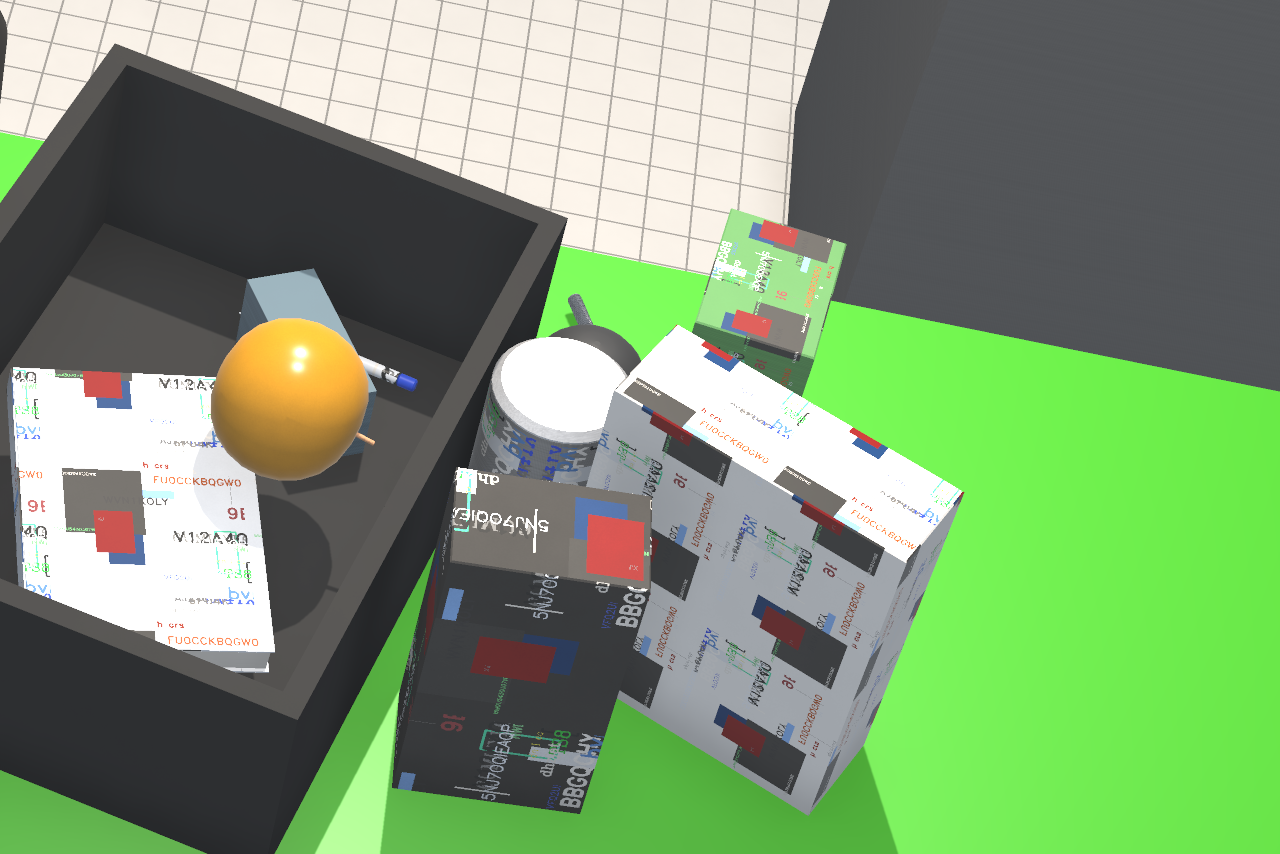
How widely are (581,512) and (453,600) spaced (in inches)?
2.91

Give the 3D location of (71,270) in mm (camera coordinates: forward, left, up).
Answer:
(2035, 309, 85)

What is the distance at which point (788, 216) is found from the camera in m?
3.370

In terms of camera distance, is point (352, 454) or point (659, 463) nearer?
point (659, 463)

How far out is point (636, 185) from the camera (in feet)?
11.044

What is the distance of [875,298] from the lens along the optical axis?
291.5 centimetres

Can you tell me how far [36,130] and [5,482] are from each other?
4.520 feet

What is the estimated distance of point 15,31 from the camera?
3337 mm

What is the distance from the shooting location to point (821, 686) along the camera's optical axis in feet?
5.985

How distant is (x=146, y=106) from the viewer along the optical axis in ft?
6.557

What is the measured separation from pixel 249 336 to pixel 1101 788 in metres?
0.496

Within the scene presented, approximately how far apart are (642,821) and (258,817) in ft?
0.677

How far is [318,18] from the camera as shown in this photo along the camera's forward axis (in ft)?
11.263

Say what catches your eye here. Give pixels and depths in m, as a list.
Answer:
- box (522, 640): 1.760 m

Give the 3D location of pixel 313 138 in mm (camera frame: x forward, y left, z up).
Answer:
(1975, 172, 152)

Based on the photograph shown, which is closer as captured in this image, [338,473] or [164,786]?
[164,786]

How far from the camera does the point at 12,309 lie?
1.946 m
